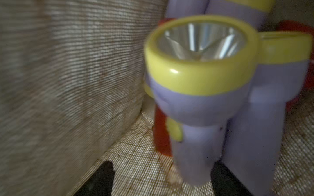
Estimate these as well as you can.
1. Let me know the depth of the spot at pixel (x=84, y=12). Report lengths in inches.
Roughly 2.7 in.
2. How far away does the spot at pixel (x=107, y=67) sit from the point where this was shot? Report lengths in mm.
Roughly 99 mm.
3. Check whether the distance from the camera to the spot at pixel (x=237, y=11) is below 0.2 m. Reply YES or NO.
YES.
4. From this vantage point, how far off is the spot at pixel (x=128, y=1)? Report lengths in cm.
Roughly 8.7 cm.
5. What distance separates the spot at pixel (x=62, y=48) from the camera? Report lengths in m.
Roughly 0.070 m.
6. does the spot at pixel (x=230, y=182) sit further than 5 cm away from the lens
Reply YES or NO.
YES.
